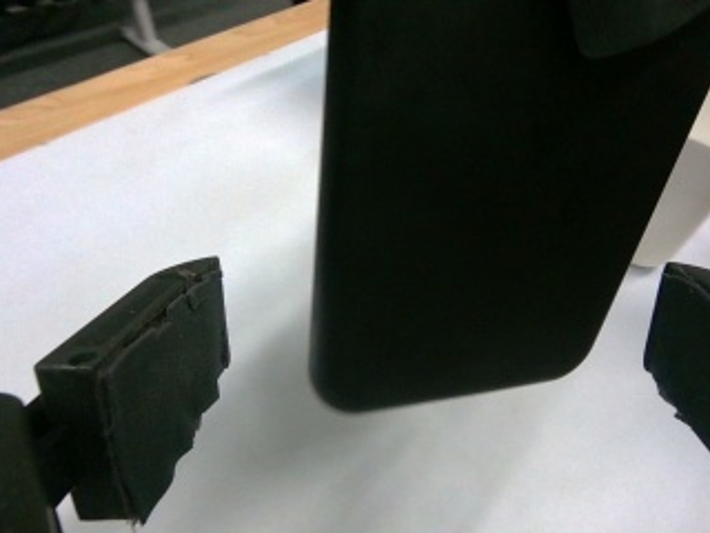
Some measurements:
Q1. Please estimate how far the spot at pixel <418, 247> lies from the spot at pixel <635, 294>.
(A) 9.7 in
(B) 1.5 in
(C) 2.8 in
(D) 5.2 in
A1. A

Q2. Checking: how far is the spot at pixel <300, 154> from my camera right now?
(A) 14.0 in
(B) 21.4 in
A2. A

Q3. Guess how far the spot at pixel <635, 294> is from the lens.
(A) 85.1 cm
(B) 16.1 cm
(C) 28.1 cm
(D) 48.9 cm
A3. C

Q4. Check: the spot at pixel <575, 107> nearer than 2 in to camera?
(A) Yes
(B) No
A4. B

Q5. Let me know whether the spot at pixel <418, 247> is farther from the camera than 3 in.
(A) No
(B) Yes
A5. B

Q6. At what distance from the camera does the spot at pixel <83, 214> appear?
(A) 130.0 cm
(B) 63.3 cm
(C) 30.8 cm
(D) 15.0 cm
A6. C

